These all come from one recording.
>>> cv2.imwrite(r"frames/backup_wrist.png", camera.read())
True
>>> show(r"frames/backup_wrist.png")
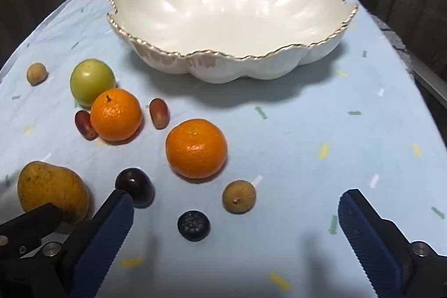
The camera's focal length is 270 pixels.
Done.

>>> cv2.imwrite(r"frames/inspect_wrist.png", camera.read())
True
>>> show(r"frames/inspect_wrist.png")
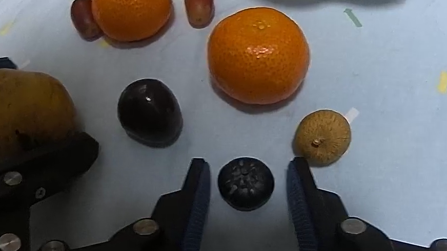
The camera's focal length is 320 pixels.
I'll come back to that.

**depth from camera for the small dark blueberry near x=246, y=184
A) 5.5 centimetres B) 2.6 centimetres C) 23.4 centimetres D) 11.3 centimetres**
D) 11.3 centimetres

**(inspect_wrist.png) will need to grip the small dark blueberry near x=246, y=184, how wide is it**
2.1 centimetres

